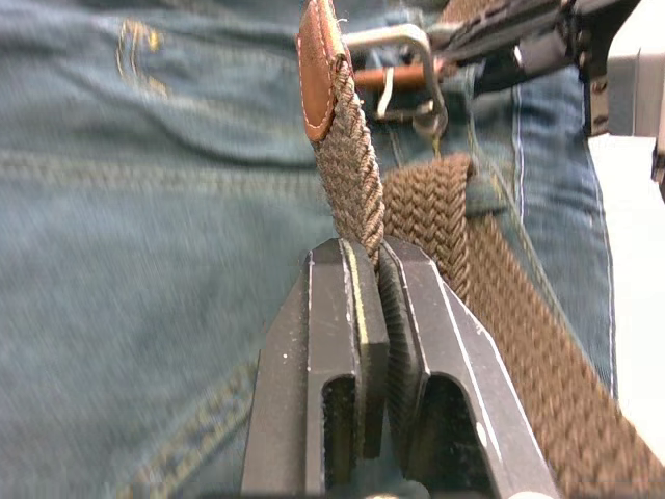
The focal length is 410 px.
> I'd like the distance from the camera to the braided belt near (358, 177).
A. 3 inches
B. 7 inches
A. 3 inches
> Depth reading at point (288, 419)?
A. 2 inches
B. 4 inches
A. 2 inches
> Where along the depth axis is point (267, 80), counting from the camera?
A. 16 inches
B. 8 inches
C. 4 inches
B. 8 inches
> How far off is point (128, 69) from whoever took this picture?
A. 4 inches
B. 8 inches
B. 8 inches
> Looking at this photo, what's the depth of point (349, 103)?
A. 7 inches
B. 34 inches
C. 3 inches
D. 16 inches
C. 3 inches
> please estimate depth for point (303, 301)
A. 3 inches
B. 2 inches
A. 3 inches
